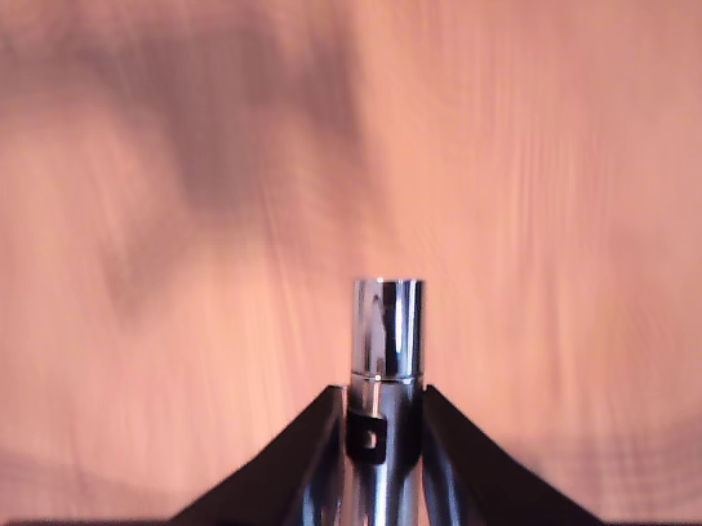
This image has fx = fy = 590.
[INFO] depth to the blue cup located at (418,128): not in view
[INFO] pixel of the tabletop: (595,227)
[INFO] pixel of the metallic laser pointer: (387,337)
